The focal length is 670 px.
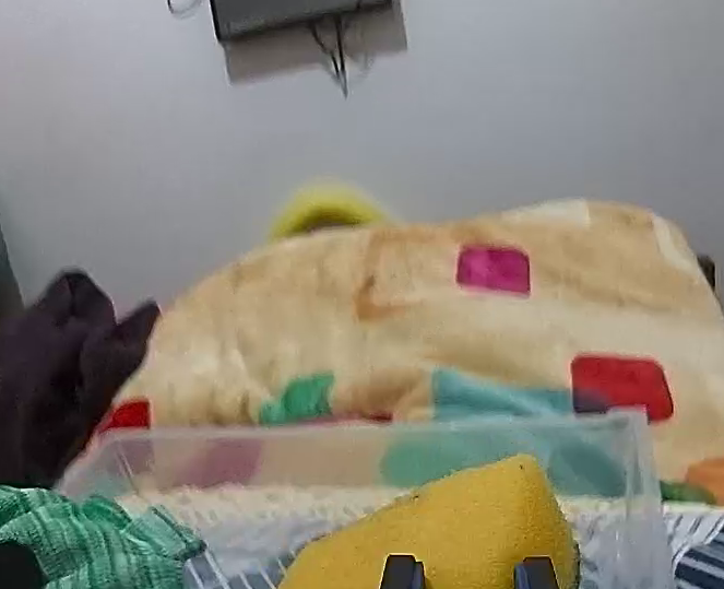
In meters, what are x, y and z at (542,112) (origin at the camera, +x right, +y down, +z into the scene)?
(0.391, -0.423, 1.456)

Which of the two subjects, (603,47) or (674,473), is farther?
(603,47)

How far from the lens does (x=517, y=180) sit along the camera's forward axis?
1520mm

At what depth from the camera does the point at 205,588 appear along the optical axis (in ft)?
0.987

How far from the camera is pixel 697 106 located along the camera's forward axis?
4.585 feet

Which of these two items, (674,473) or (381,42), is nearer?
(674,473)

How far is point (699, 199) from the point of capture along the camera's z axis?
1472 millimetres

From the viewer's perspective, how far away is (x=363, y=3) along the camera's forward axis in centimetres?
135.5

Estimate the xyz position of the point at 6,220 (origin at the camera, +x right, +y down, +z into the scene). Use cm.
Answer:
(-98.4, -24.1, 168.2)

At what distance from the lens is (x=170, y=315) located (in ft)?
2.915

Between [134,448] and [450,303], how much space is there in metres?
0.438

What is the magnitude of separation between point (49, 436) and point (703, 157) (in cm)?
144.8

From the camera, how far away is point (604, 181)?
4.895ft

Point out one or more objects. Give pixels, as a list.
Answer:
- yellow foam sponge (435, 561)

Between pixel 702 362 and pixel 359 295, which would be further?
pixel 359 295

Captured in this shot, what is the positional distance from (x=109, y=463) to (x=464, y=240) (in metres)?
0.582

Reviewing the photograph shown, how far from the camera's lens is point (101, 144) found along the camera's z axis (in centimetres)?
159.1

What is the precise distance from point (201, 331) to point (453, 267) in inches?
12.23
